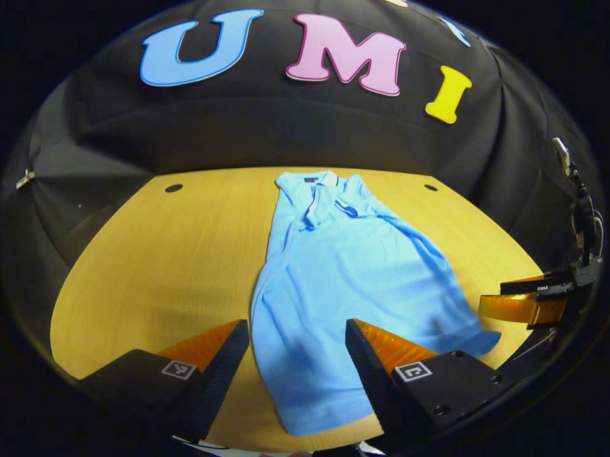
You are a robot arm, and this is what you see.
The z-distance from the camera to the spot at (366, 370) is 3 inches.
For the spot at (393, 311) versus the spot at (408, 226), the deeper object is the spot at (408, 226).
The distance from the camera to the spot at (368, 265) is 11 inches.
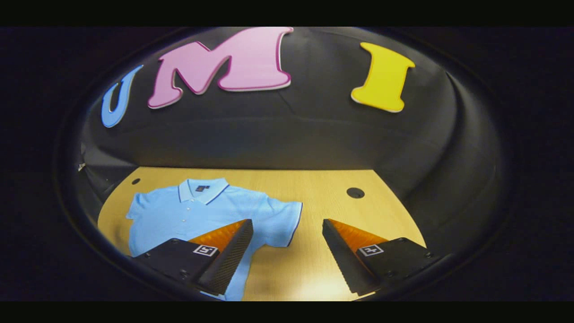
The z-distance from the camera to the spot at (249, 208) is 13 inches.
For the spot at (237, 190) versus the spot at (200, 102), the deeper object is the spot at (237, 190).
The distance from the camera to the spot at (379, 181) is 16 inches.
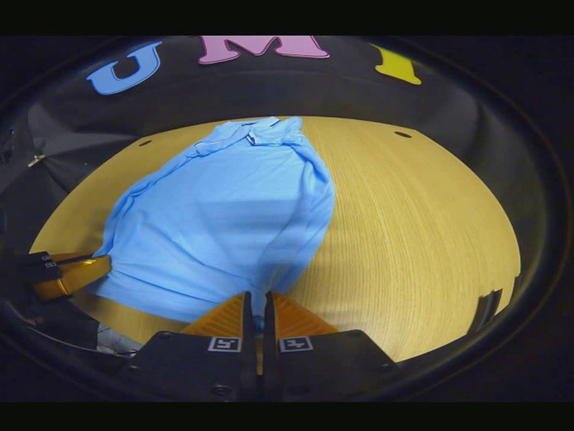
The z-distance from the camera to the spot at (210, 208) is 9 inches.
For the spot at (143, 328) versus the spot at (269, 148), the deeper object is the spot at (269, 148).
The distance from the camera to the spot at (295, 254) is 7 inches.
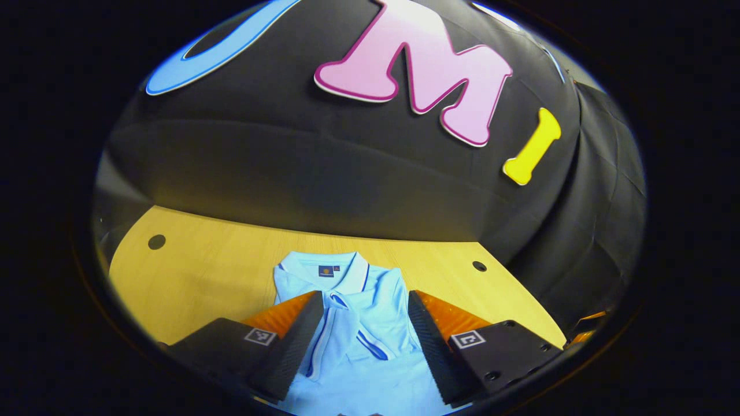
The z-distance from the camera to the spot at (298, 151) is 10 inches.
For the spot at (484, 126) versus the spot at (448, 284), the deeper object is the spot at (448, 284).
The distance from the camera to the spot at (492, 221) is 20 inches.
